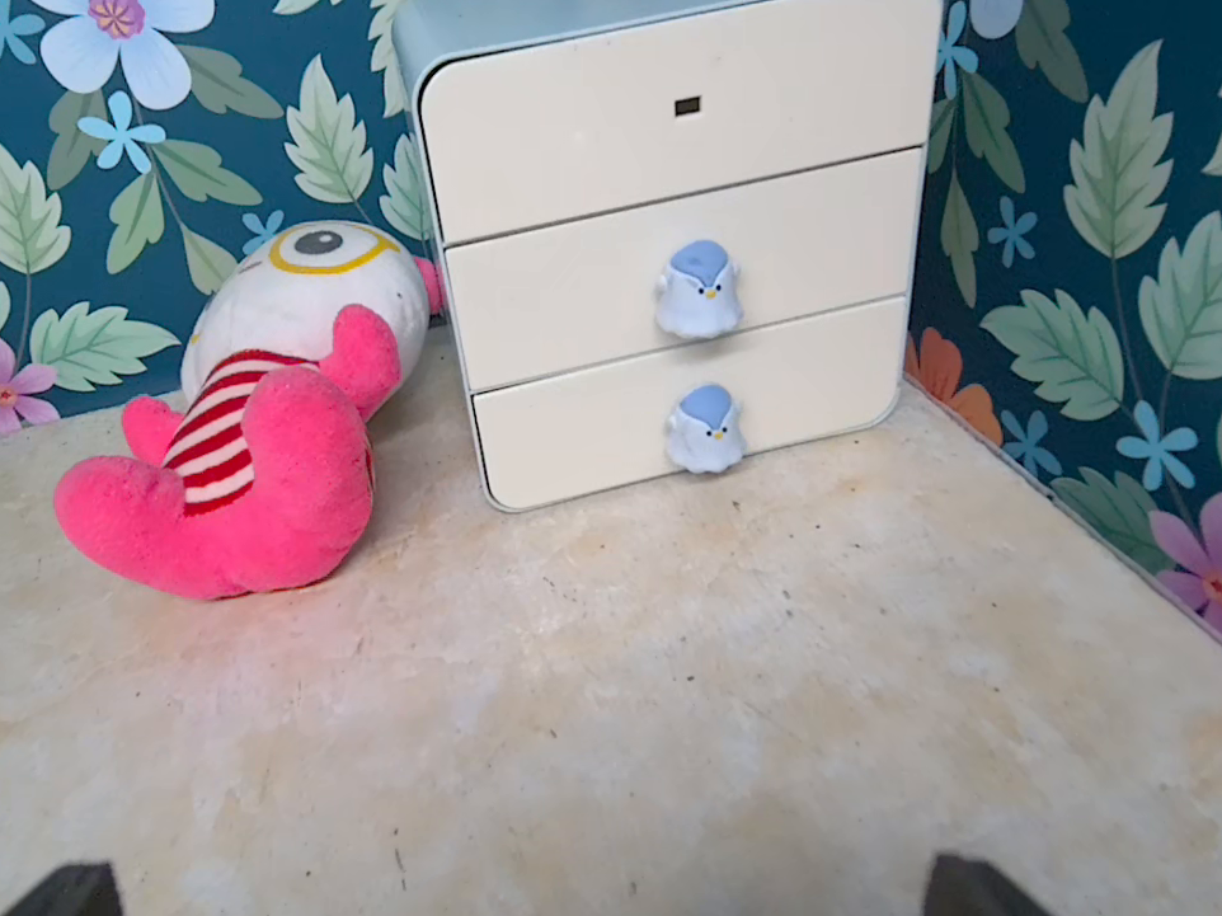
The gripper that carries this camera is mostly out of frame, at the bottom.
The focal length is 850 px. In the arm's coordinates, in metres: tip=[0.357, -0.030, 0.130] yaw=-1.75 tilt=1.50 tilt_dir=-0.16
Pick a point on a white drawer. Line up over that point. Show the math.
White drawer: at (555, 127)
Going straight down, the gripper lands: below the image
Error right in the image ~ 0.019 m
Error up in the image ~ 0.230 m
Image right, in the arm's axes = (cos(yaw), sin(yaw)) = (cos(-1.75), sin(-1.75)) = (-0.178, -0.984)
Image up, in the arm's axes = (-sin(yaw), cos(yaw)) = (0.984, -0.178)
Move = error right * image right + error up * image up = 0.019 * (-0.178, -0.984) + 0.230 * (0.984, -0.178) = (0.223, -0.060) m
New position = tip + move = (0.357, -0.030) + (0.223, -0.060) = (0.580, -0.090) m
Distance to move = sqrt(0.223**2 + (-0.060)**2) = 0.231 m
Lined up to begin with (within 0.02 m)? 0.231 >= 0.02, so no
